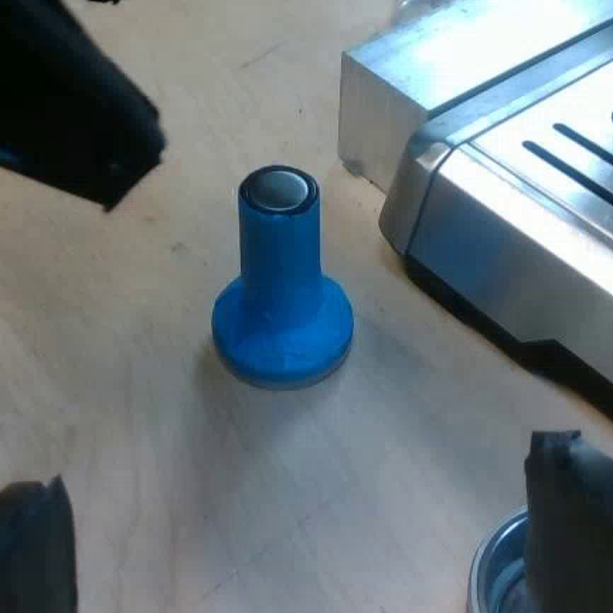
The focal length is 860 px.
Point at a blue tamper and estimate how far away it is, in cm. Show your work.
Pixel: (282, 305)
Opposite edges: (282, 166), (282, 387)
Size in the image = 387 − 166 = 221 px
Actual size ≈ 7.5 cm
Distance = focal length × actual size / size in the image = 860 × 7.5 / 221 = 29.2 cm
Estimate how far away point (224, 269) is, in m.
0.339
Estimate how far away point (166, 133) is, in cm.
39.7
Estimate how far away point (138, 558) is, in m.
0.261
